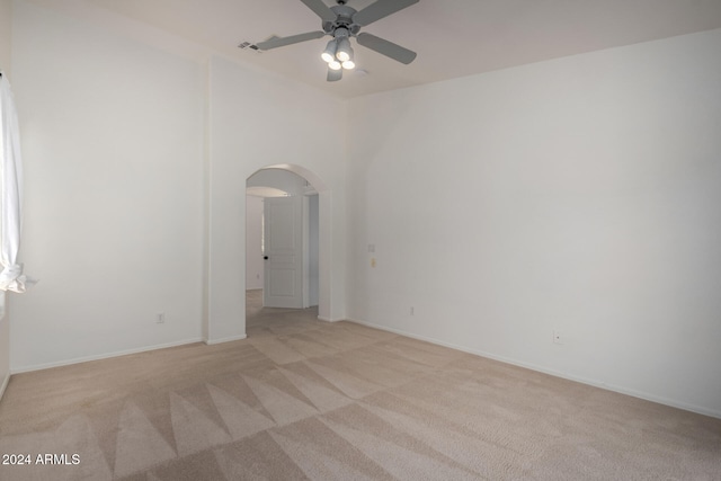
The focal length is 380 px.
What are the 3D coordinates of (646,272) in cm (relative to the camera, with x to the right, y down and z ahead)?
(247, 27, 331)

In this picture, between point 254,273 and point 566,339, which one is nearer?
point 566,339

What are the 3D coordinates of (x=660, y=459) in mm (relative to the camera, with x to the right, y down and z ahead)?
(1868, 1359, 2387)

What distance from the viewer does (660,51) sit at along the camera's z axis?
327 centimetres

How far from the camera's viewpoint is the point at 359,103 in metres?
5.81

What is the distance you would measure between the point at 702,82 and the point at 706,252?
4.48 ft

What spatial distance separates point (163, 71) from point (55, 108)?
117 centimetres

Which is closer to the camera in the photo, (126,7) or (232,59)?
(126,7)

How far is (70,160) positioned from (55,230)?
711mm

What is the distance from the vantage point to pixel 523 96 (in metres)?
4.07

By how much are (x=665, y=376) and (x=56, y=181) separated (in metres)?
5.82

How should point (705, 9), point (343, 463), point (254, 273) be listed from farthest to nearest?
point (254, 273) → point (705, 9) → point (343, 463)

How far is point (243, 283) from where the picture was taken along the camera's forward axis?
195 inches

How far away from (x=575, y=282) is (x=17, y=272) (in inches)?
184

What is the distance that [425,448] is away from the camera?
242 centimetres

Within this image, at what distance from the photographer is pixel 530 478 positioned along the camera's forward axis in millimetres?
2156

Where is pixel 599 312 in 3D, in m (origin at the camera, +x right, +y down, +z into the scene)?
(2.22, 0.67, 3.56)

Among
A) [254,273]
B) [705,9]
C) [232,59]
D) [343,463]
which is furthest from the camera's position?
[254,273]

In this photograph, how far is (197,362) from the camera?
3990mm

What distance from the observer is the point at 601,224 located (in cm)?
355

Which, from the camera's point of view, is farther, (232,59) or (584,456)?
(232,59)

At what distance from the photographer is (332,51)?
3.08 meters

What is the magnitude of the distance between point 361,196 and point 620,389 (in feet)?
12.8
